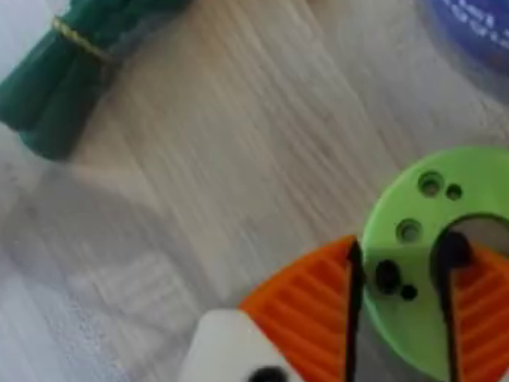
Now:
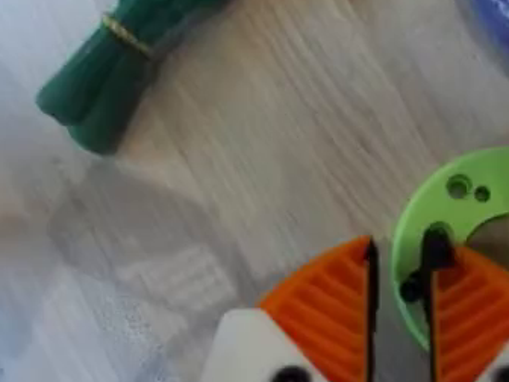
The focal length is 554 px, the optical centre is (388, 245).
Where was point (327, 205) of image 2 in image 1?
[287, 211]
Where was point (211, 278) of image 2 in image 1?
[168, 286]
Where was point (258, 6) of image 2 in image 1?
[216, 10]
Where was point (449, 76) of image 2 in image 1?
[409, 80]
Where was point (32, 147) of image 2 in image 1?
out of view
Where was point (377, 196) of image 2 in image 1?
[338, 202]
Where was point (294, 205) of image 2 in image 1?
[253, 211]
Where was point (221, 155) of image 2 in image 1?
[179, 161]
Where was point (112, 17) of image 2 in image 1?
[63, 20]
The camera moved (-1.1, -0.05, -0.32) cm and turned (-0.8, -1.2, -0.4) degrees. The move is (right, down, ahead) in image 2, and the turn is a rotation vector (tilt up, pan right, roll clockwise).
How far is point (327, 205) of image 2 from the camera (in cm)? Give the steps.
Match in image 1: (287, 211)
Lens distortion: small
With the camera's turn undone = (287, 211) rotated by (0.8, 1.2, 0.4) degrees = (299, 203)
Shift in x = 299 - 327 = -28 px
Pixels from centre = 299 - 388 = -89 px
Depth = (focal length × move right - pixels from centre × move ahead) / shift = (554 × (-1.1) - (-89) × (-0.32)) / (-28) = (-609.4 - 28.48) / (-28) = -637.88 / (-28) = 22.8 cm
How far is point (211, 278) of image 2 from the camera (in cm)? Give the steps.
Match in image 1: (168, 286)
Lens distortion: small
With the camera's turn undone = (168, 286) rotated by (0.8, 1.2, 0.4) degrees = (181, 276)
Shift in x = 181 - 211 = -30 px
Pixels from centre = 181 - 388 = -207 px
Depth = (focal length × move right - pixels from centre × move ahead) / shift = (554 × (-1.1) - (-207) × (-0.32)) / (-30) = (-609.4 - 66.24) / (-30) = -675.64 / (-30) = 22.5 cm
